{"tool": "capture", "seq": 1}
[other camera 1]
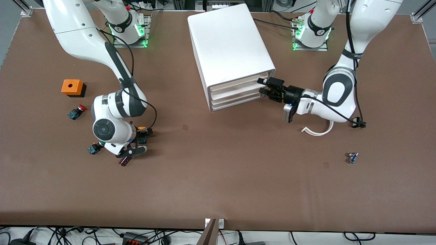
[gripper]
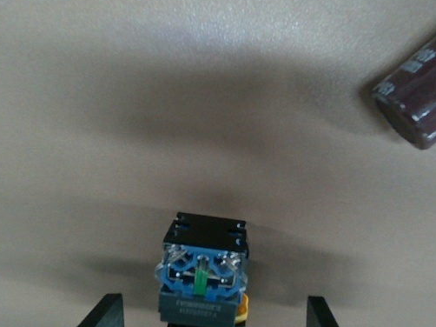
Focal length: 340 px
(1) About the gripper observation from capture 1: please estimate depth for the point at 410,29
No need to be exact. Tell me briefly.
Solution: The point at 410,29 sits 12 cm from the camera.
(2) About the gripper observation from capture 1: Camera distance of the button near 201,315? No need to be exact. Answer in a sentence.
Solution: From where the picture was taken, the button near 201,315 is about 14 cm away.
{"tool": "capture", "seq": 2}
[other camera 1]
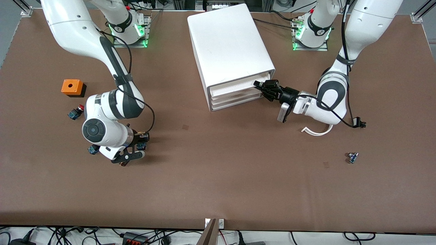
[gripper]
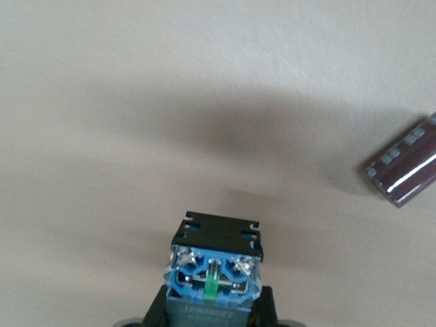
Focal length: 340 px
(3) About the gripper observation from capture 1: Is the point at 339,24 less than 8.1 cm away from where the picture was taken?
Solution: no
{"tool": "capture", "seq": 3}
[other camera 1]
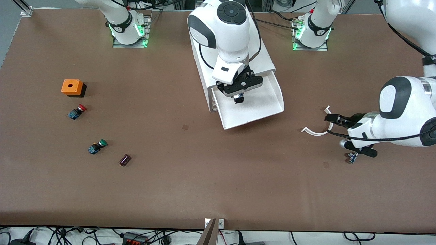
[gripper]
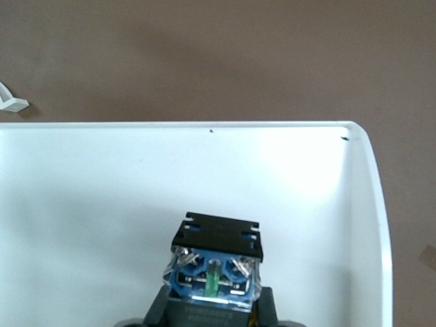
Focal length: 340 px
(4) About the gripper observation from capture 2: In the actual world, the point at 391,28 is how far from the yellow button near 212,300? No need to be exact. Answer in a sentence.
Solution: Measured in 3D, the distance from the point at 391,28 to the yellow button near 212,300 is 18 cm.
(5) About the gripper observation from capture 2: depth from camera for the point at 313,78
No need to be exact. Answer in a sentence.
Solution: The point at 313,78 has a depth from the camera of 20 cm.
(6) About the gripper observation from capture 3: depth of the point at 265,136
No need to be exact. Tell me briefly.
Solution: The depth of the point at 265,136 is 23 cm.
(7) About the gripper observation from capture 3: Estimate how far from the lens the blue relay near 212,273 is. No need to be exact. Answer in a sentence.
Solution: The scene depth at the blue relay near 212,273 is 12 cm.
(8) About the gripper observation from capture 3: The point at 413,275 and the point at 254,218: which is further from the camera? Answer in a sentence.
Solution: Of the point at 413,275 and the point at 254,218, the one with the larger depth is the point at 413,275.
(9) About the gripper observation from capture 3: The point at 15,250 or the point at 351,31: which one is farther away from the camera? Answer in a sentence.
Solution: Between the point at 15,250 and the point at 351,31, the one lying at greater depth is the point at 351,31.
